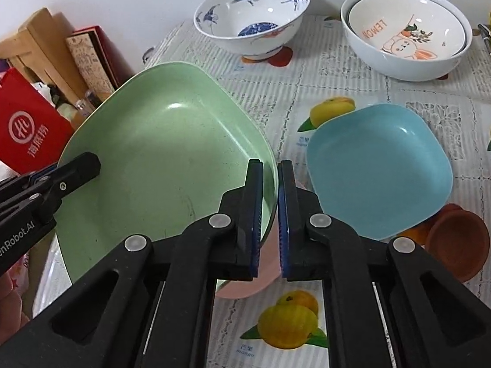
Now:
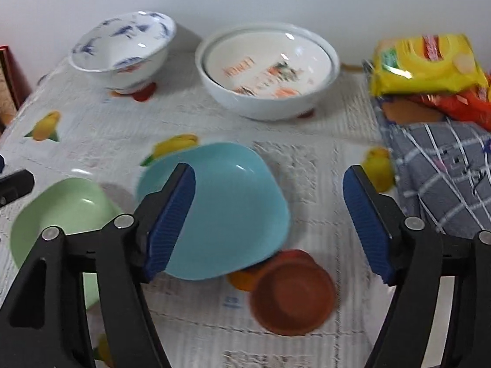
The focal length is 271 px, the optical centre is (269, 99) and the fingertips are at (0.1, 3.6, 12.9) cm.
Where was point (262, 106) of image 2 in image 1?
[411, 68]
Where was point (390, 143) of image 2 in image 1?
out of view
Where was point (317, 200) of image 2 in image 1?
[464, 157]
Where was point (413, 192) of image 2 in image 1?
out of view
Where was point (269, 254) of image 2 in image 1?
[438, 209]
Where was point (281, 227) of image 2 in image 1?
[446, 184]
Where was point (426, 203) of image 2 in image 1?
out of view
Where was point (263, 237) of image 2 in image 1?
[432, 195]
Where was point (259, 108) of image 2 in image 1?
[409, 70]
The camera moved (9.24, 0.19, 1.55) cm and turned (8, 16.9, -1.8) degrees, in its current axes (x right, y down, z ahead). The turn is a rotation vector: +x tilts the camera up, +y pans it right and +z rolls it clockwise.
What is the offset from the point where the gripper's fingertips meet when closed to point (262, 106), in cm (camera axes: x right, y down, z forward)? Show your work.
Match in image 1: (411, 68)
Lens distortion: too large to triangulate
Depth ≈ 30.9 cm
Right of the camera = (x - centre x) × depth / focal length = (262 - 269) × 30.9 / 271 = -0.8 cm
Down from the camera = (y - centre y) × depth / focal length = (106 - 99) × 30.9 / 271 = 0.8 cm
Offset = (right, down, depth) - fingertips = (-0.8, 0.8, 30.9) - (0.1, 3.6, 12.9) = (-0.9, -2.8, 18.0) cm
Between the fingers? no
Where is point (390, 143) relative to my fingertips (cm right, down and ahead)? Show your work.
Match in image 1: out of view, so can't triangulate
Depth ≈ 32.0 cm
Right of the camera ≈ 15.6 cm
Down from the camera ≈ 5.6 cm
Offset = (right, down, depth) - fingertips = (15.6, 5.6, 32.0) - (0.1, 3.6, 12.9) = (15.5, 2.0, 19.1) cm
Between the fingers? no
